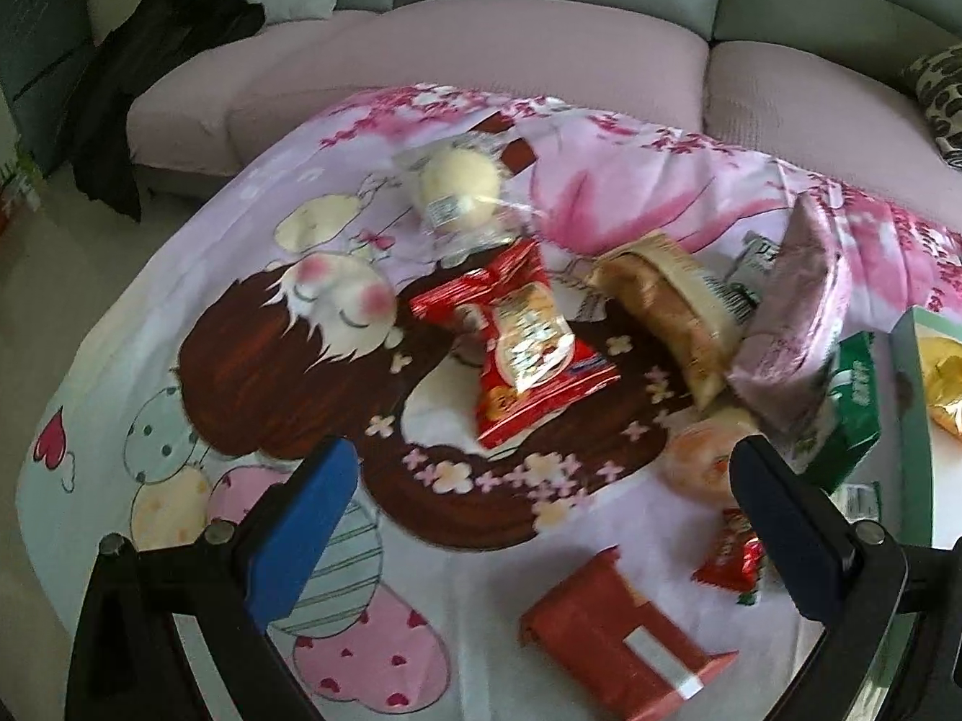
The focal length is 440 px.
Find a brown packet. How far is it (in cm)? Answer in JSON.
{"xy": [670, 308], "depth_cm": 20.6}
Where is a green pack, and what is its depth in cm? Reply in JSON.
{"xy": [847, 415], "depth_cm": 14.2}
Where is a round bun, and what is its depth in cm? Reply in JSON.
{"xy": [460, 184], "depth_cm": 24.4}
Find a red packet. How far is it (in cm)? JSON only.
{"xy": [524, 347], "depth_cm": 18.7}
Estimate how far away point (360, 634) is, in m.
0.13
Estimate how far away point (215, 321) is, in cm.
22.2
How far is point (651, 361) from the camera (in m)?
0.22
